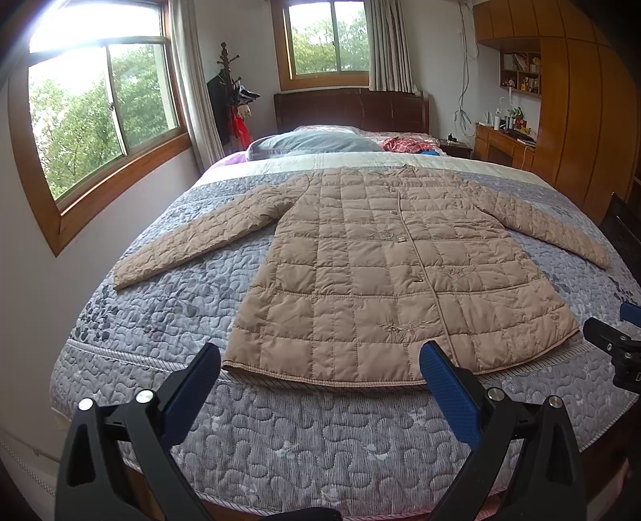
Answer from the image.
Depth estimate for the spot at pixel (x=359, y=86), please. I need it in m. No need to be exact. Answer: Maybe 2.1 meters.
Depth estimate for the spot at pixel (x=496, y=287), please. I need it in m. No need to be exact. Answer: Maybe 0.3 meters.
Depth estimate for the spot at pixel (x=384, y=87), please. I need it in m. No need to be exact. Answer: Maybe 2.1 meters.
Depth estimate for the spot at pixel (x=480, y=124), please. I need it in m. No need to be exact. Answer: Maybe 2.1 meters.
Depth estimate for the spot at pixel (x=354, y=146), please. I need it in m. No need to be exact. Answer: Maybe 1.0 meters.
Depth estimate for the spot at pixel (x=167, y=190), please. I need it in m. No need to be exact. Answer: Maybe 1.4 meters.
